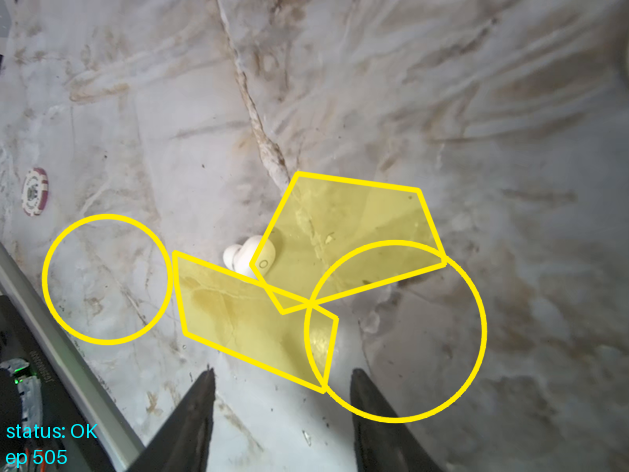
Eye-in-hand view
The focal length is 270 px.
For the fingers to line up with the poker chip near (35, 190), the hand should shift 8.4 in to the left.
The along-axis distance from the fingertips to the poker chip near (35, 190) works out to 6.4 in.
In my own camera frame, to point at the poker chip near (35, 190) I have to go up.
